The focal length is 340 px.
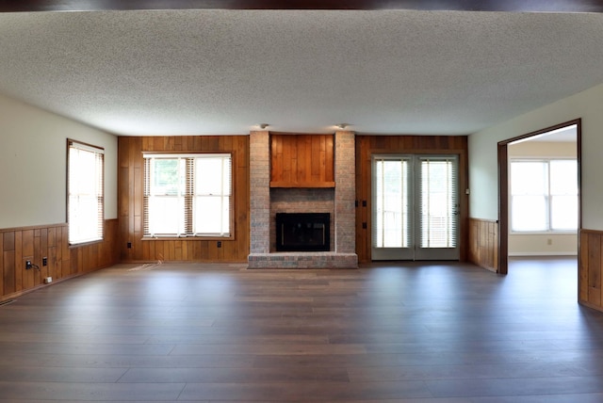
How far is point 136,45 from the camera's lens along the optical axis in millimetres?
2717

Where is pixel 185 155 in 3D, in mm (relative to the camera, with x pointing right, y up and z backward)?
(-2284, 897, -6594)

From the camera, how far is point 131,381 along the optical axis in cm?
221

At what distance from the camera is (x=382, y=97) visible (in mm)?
4117

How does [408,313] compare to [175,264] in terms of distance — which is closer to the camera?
[408,313]

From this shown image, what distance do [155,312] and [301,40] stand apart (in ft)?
10.0

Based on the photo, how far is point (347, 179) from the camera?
6.36m

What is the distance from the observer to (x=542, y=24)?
238 centimetres

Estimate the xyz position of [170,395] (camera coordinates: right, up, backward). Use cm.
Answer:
(-80, -119, -205)

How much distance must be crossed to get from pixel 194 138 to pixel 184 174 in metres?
0.73

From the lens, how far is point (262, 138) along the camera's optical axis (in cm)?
627

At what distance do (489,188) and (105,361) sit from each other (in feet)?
19.9

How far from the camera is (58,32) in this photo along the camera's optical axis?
2.50m

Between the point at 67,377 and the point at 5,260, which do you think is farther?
the point at 5,260

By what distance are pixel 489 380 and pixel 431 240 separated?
4.67 m

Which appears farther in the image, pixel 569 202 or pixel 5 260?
pixel 569 202

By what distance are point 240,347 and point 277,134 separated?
14.9ft

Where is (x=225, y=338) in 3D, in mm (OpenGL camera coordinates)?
(-650, -1176, -2881)

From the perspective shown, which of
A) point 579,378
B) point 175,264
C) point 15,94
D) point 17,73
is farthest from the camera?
point 175,264

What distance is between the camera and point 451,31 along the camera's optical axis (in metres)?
2.51

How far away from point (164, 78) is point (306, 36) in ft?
5.58

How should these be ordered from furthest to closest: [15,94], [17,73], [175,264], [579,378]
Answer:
[175,264], [15,94], [17,73], [579,378]

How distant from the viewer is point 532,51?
2820 millimetres
